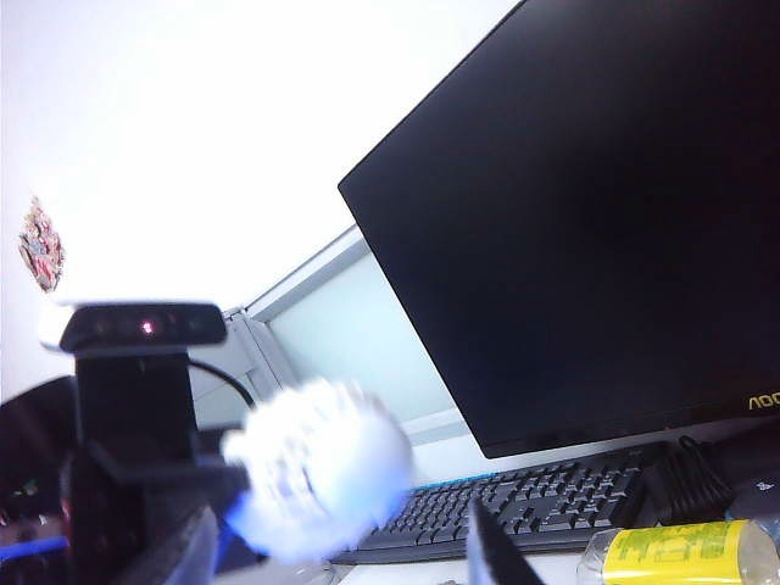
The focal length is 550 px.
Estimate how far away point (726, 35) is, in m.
0.317
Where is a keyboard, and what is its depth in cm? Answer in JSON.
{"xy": [536, 505], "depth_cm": 54.0}
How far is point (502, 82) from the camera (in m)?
0.417
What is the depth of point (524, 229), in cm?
44.5
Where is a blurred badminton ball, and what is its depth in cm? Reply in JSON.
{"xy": [318, 468], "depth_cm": 16.9}
